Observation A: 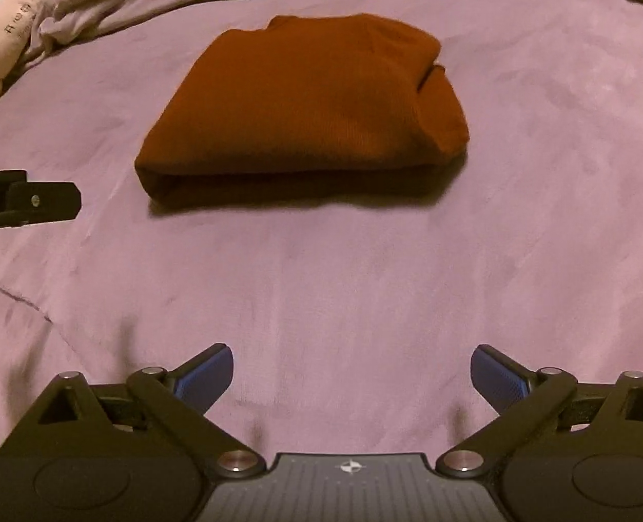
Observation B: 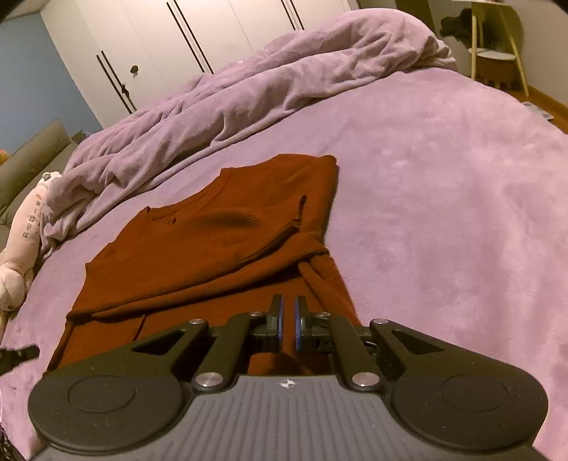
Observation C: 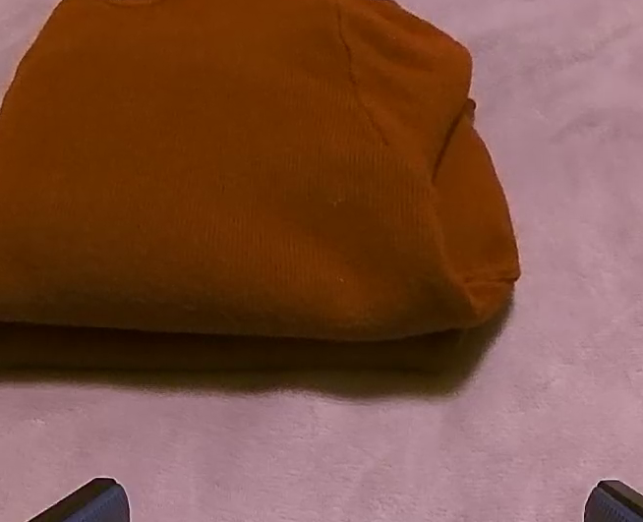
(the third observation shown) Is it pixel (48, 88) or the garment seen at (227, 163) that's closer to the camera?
The garment seen at (227, 163) is nearer.
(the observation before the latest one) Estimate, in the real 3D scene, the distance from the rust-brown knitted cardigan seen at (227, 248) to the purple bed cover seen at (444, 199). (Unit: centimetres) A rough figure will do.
I'd say 22 cm.
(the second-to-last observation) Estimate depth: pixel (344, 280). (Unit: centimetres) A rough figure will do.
About 21 cm.
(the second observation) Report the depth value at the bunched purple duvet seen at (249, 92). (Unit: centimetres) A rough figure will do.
Its depth is about 52 cm.
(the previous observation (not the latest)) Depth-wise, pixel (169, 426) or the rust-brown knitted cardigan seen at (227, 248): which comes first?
Pixel (169, 426) sits closer.
